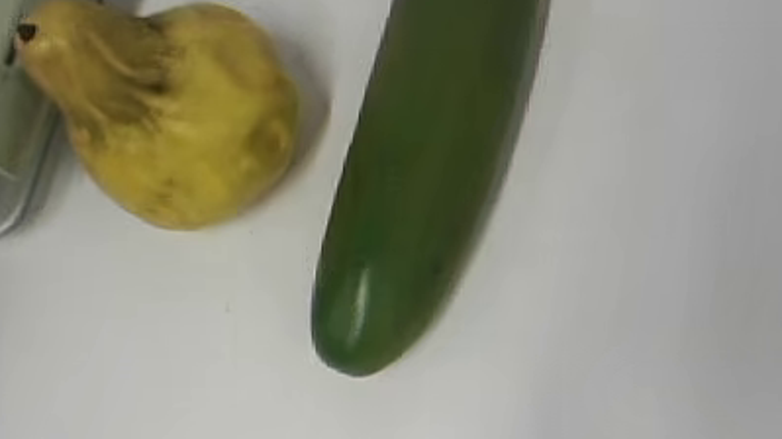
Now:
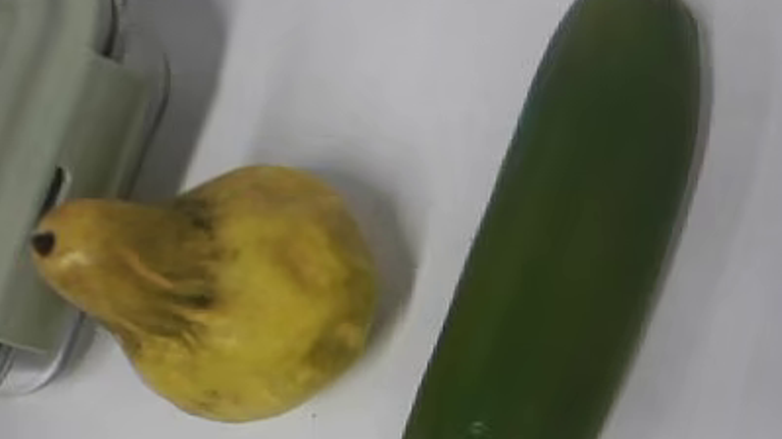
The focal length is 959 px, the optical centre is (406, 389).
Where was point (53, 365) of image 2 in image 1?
[17, 209]
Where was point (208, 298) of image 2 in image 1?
[163, 86]
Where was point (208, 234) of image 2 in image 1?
[161, 34]
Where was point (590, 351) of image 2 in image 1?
[477, 122]
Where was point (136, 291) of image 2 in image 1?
[103, 74]
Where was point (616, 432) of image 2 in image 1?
[503, 208]
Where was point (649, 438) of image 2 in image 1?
[530, 209]
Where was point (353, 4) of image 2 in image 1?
out of view
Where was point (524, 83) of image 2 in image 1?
out of view
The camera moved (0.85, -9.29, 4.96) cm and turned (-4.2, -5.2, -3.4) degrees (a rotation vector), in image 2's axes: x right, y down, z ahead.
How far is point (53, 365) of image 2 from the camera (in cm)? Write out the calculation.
Match in image 1: (17, 209)
Lens distortion: small
Without the rotation = (17, 209) rotated by (4.2, 5.2, 3.4) degrees = (122, 122)
Disparity in y = 122 - 365 = -243 px
Pixels from centre = 122 - 389 = -267 px
Depth = (focal length × move down - pixels from centre × move ahead) / disparity = (959 × (-9.29) - (-267) × 4.96) / (-243) = (-8909.11 - (-1324.32)) / (-243) = -7584.79 / (-243) = 31.2 cm
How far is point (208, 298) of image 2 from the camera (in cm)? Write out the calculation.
Match in image 1: (163, 86)
Lens distortion: small
Without the rotation = (163, 86) rotated by (4.2, 5.2, 3.4) degrees = (269, 1)
Disparity in y = 1 - 298 = -297 px
Pixels from centre = 1 - 389 = -388 px
Depth = (focal length × move down - pixels from centre × move ahead) / disparity = (959 × (-9.29) - (-388) × 4.96) / (-297) = (-8909.11 - (-1924.48)) / (-297) = -6984.63 / (-297) = 23.5 cm
